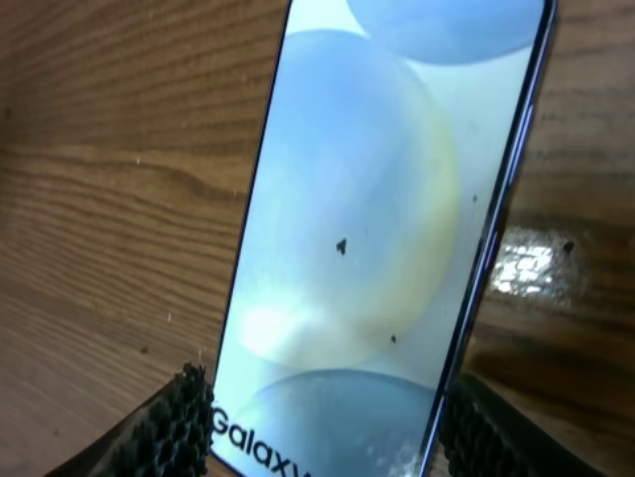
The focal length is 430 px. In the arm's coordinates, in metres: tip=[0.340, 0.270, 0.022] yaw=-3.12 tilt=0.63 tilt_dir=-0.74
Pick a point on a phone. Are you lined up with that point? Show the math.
Phone: at (400, 110)
Spot straight below the gripper: (379, 365)
Gap right in the image ≈ 0.006 m
Gap up in the image ≈ 0.067 m
Image right, in the arm's axes = (cos(yaw), sin(yaw)) = (cos(-3.12), sin(-3.12)) = (-1.000, -0.022)
Image up, in the arm's axes = (-sin(yaw), cos(yaw)) = (0.022, -1.000)
Move = gap right × image right + gap up × image up = 0.006 × (-1.000, -0.022) + 0.067 × (0.022, -1.000) = (-0.005, -0.067) m
New position = tip + move = (0.340, 0.270) + (-0.005, -0.067) = (0.335, 0.203) m
Length of the move = √((-0.005)² + (-0.067)²) = 0.067 m
Lined up (within 0.02 m)? 0.067 ≥ 0.02, so no
